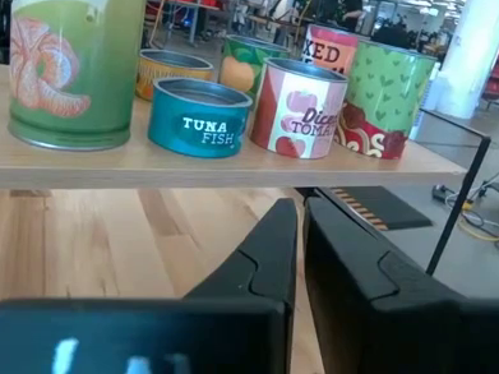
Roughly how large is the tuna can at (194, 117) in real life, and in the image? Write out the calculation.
Actual size ≈ 6.5 cm
Opposite edges: (150, 111), (246, 125)
Size in the image = √((246 − 150)² + (125 − 111)²) = 97 px
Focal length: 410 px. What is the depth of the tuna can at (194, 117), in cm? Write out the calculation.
Distance from the camera = focal length × actual size / size in the image = 410 × 6.5 / 97 = 27.5 cm
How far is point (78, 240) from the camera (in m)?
0.41
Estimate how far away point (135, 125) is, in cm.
29.7
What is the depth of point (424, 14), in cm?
426.4
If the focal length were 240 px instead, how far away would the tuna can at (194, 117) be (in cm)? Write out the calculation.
Distance from the camera = focal length × actual size / size in the image = 240 × 6.5 / 97 = 16.1 cm
